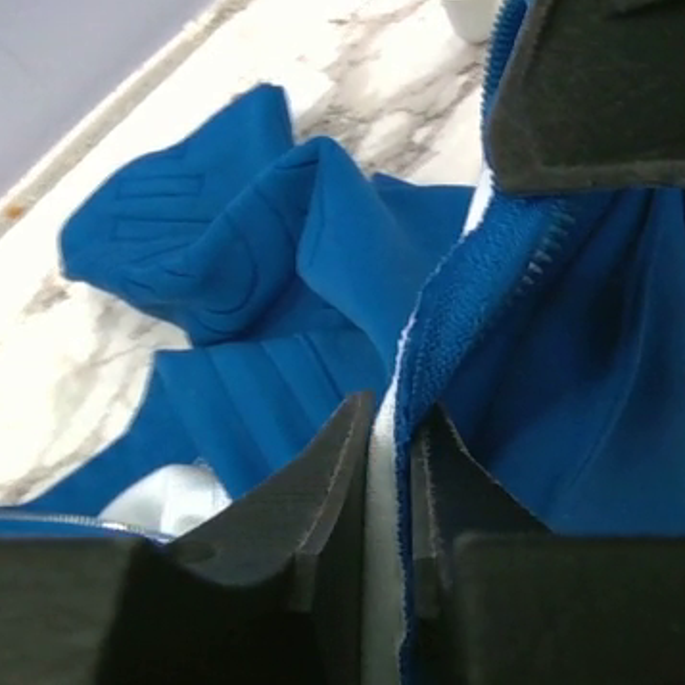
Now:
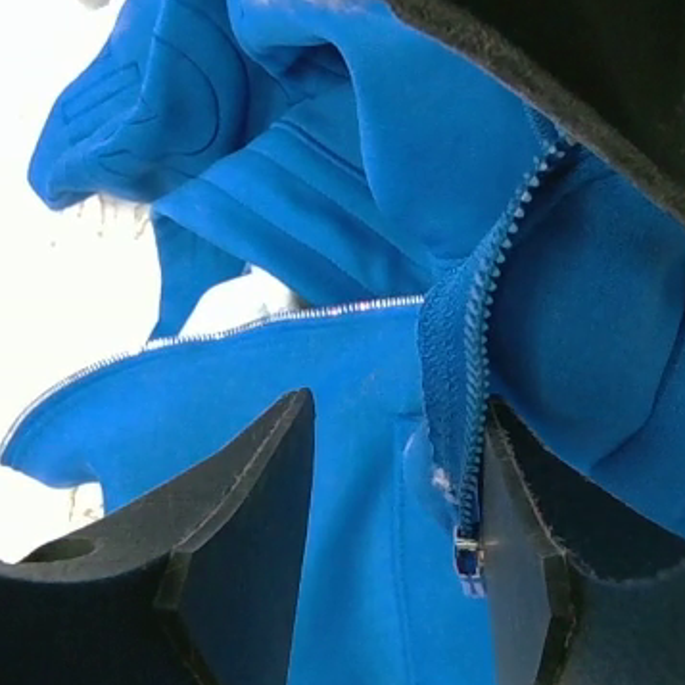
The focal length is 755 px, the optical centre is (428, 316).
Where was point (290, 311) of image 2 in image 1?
hidden
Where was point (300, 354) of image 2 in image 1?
hidden
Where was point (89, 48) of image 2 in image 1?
[176, 116]
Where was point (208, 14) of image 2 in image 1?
[276, 215]
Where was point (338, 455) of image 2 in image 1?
out of view
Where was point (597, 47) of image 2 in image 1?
moved
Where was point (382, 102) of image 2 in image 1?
hidden
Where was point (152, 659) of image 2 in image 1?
on the gripper
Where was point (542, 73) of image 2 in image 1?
moved
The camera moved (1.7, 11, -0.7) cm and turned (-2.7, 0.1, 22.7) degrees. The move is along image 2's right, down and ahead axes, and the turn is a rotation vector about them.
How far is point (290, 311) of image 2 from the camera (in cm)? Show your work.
Same point in image 1: hidden, so can't triangulate
Depth: about 32.6 cm
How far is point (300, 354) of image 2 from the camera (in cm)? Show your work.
Same point in image 1: hidden, so can't triangulate
Depth: about 31.7 cm
